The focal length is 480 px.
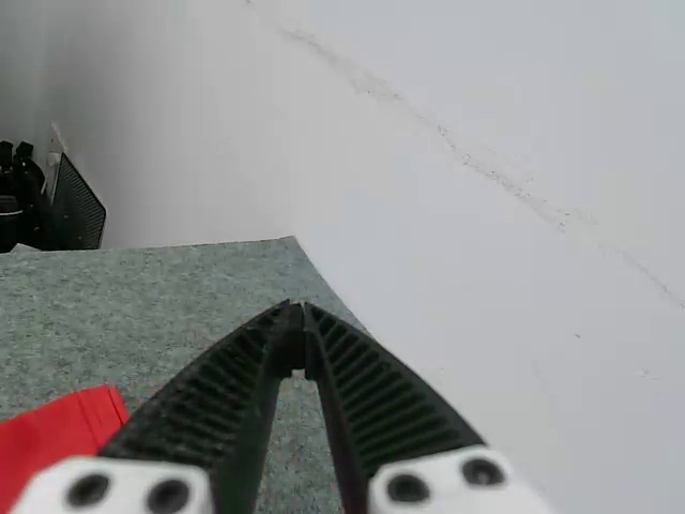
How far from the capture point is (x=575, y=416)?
36.8cm

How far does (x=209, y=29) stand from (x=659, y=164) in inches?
22.97

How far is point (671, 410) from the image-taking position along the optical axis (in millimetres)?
319

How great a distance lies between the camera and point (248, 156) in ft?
2.12

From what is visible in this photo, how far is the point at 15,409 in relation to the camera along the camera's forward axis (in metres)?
0.33

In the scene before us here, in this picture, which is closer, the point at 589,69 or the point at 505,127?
the point at 589,69

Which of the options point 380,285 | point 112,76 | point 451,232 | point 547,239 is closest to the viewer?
point 547,239

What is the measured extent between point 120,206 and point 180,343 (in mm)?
623

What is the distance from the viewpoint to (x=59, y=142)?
3.683 feet

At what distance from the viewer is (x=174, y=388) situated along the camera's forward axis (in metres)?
0.10

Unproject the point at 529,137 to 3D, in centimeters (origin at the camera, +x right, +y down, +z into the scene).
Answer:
(14.5, -8.5, 36.7)

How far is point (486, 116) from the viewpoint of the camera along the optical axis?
0.39 metres

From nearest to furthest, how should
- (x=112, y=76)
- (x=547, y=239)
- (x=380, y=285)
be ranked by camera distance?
(x=547, y=239) < (x=380, y=285) < (x=112, y=76)

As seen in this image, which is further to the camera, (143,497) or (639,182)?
(639,182)

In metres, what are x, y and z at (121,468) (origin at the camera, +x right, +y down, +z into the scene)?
(-0.033, 0.033, 0.075)

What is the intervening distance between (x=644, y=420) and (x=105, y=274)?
46.2cm

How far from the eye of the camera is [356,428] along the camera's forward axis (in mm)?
90

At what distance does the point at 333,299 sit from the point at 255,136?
239 mm

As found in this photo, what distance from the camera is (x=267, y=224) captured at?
0.64 m

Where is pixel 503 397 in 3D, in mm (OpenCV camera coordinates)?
(141, 124, 412)

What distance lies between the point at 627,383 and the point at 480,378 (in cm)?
11.8

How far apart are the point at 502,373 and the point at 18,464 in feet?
1.14

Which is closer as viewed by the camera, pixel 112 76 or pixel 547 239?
pixel 547 239
